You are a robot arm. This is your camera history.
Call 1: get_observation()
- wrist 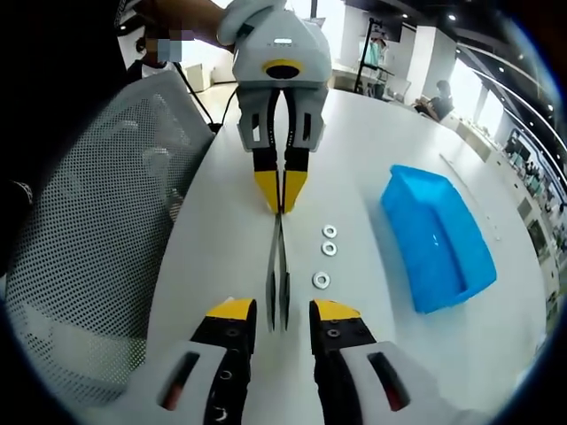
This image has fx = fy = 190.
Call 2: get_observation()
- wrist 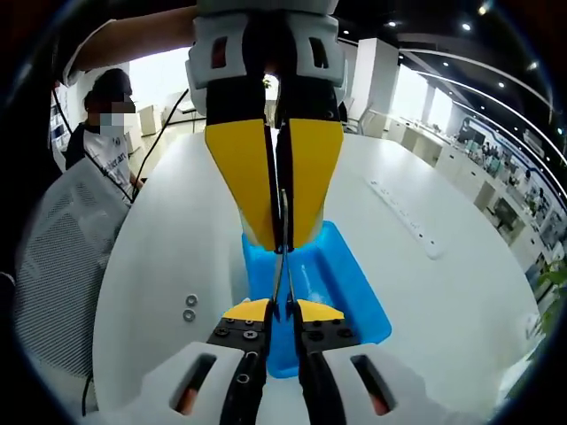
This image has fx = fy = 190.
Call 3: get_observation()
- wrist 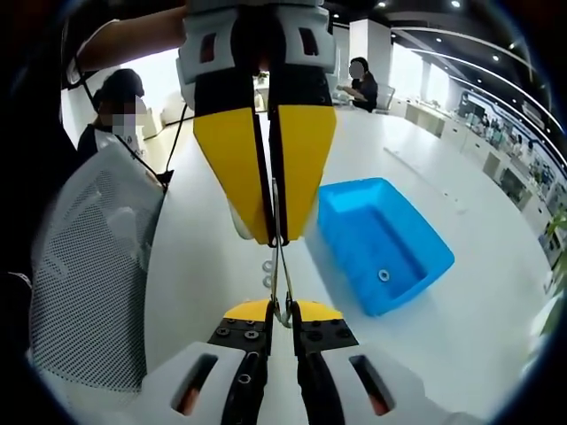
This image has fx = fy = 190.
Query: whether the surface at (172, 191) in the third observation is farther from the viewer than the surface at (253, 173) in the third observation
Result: Yes
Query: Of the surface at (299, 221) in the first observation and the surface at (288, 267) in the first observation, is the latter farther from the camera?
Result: No
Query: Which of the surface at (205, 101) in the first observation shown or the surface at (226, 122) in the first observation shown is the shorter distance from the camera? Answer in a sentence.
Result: The surface at (226, 122) in the first observation shown is closest.
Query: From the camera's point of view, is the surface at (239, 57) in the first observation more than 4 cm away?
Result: Yes
